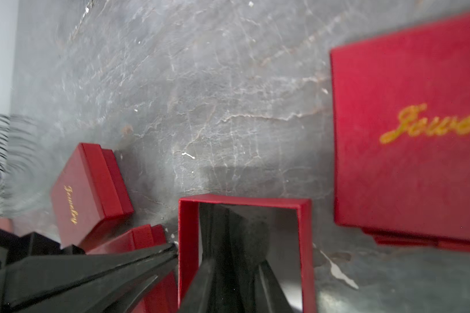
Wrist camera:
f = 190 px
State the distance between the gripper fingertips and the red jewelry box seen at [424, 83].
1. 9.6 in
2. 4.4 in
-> 2
